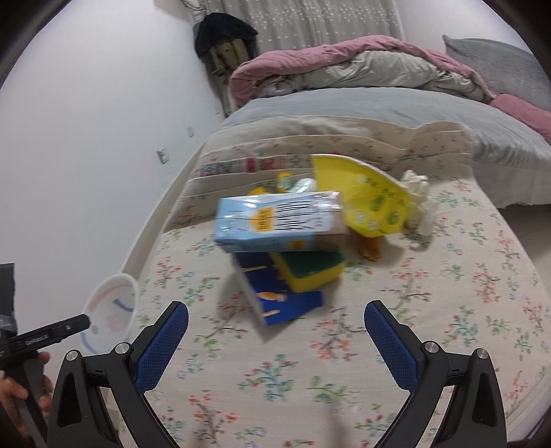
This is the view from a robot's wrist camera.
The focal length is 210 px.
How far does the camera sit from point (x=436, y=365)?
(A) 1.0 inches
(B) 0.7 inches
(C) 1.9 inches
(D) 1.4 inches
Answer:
C
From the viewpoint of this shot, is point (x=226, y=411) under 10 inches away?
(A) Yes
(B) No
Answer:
A
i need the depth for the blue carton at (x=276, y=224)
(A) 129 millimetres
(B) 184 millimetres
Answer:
B
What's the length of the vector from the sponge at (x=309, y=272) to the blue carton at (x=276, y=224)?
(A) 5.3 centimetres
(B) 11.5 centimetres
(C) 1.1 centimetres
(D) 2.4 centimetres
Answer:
A
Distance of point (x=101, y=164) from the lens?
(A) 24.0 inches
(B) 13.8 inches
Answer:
A
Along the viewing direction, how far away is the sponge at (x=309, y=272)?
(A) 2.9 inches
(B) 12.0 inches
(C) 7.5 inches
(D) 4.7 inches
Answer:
C
